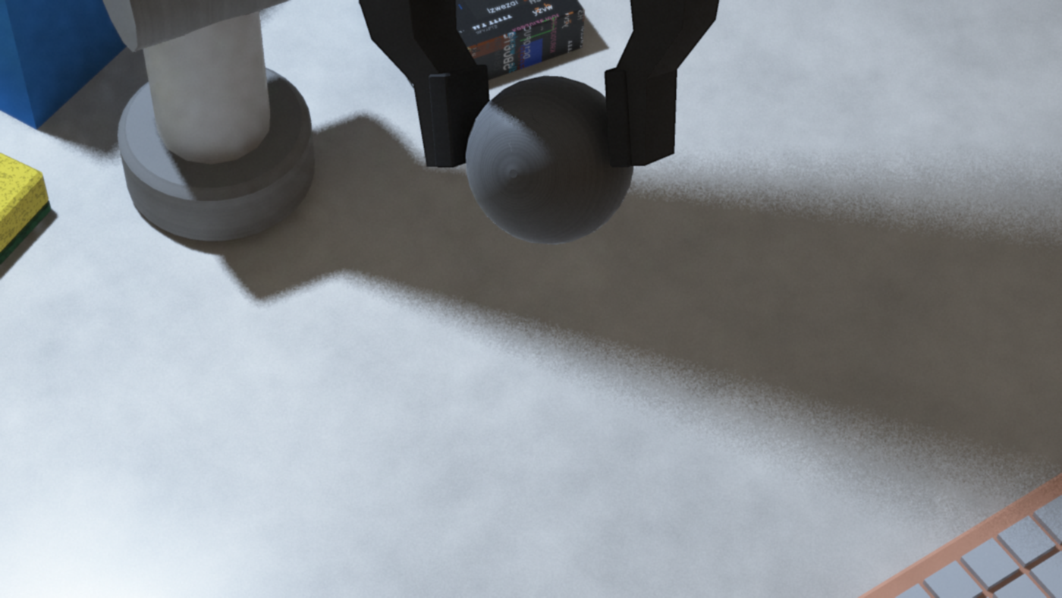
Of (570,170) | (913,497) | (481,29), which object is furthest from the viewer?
(481,29)

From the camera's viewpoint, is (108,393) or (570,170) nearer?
(570,170)

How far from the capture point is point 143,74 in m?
0.95

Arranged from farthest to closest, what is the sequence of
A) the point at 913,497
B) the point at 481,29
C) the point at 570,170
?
the point at 481,29 → the point at 913,497 → the point at 570,170

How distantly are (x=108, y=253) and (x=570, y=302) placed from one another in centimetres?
20.4

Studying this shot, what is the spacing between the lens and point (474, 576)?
786mm

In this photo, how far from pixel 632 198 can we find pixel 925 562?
22.4cm

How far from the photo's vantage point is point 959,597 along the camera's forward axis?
76.7 cm

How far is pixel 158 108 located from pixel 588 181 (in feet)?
1.33

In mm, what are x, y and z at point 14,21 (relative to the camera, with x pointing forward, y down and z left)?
(870, -121, 225)

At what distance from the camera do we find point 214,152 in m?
0.86

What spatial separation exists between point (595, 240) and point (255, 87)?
0.17 metres

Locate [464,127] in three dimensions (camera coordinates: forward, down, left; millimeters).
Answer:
(512, -44, 17)

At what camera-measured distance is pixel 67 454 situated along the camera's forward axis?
81.5cm

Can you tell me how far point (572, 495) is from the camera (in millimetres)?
810

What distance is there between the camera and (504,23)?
36.84 inches

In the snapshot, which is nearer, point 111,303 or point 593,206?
point 593,206

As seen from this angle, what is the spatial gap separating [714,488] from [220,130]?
10.14 inches

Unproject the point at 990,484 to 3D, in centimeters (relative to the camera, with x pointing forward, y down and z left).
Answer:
(81.9, 7.6, -18.8)

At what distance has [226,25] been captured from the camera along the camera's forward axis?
80.7 centimetres

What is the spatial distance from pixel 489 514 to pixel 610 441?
2.42 inches

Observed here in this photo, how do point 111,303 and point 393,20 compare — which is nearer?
point 393,20

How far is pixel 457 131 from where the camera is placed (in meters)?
0.51
